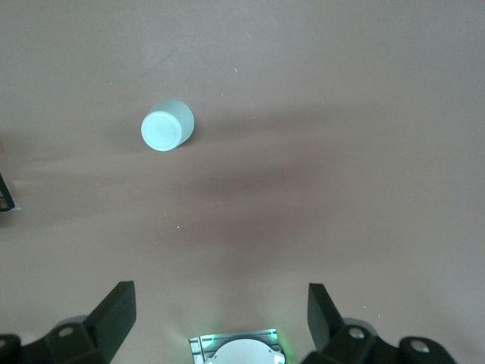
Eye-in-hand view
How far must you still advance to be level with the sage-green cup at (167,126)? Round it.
25 centimeters
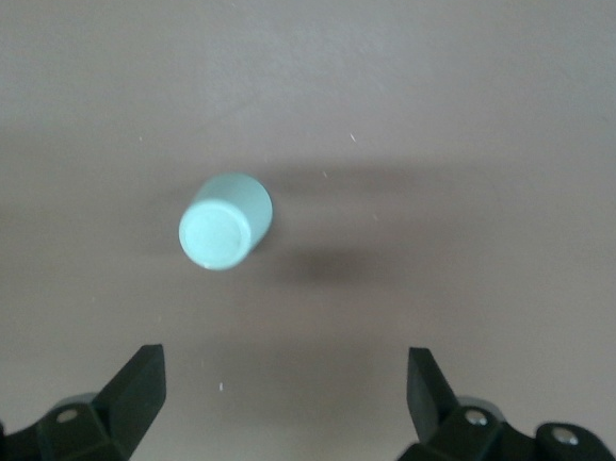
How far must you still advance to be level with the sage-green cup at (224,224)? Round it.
15 centimeters
